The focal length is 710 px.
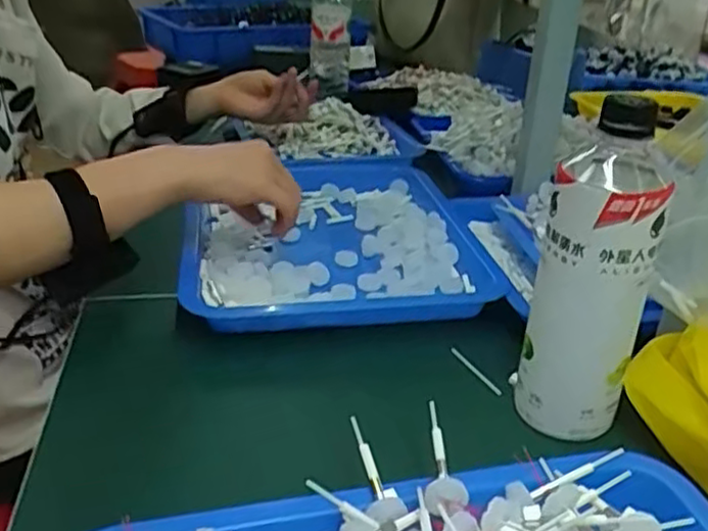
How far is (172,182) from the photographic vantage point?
1.875ft

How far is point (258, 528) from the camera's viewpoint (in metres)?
0.347

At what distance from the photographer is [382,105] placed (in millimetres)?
1036

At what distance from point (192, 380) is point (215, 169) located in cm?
16.6

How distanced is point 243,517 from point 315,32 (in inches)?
40.18

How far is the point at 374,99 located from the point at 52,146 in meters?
0.439

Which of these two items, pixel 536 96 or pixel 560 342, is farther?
pixel 536 96

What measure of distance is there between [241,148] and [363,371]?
21.5 centimetres

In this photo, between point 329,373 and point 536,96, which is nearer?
point 329,373

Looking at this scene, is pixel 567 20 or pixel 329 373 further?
pixel 567 20

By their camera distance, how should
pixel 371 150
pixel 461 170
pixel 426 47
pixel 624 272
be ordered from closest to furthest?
pixel 624 272
pixel 461 170
pixel 371 150
pixel 426 47

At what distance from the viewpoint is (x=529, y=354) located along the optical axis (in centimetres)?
46.9

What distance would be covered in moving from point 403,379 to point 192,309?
0.168 meters

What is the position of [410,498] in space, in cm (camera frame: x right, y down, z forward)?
(2.9, 12.2, 36.9)

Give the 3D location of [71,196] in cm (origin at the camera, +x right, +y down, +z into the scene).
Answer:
(-20.4, -5.0, 52.4)

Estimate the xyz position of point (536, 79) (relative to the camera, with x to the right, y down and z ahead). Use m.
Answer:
(0.195, -0.199, 0.752)

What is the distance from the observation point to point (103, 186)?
0.559 metres

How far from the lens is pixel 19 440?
2.464ft

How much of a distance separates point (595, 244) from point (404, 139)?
62.0 centimetres

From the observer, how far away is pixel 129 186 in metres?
0.567

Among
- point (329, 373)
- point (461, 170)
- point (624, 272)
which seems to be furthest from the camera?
point (461, 170)

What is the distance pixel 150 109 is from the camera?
2.944 ft

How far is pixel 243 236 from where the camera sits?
696mm
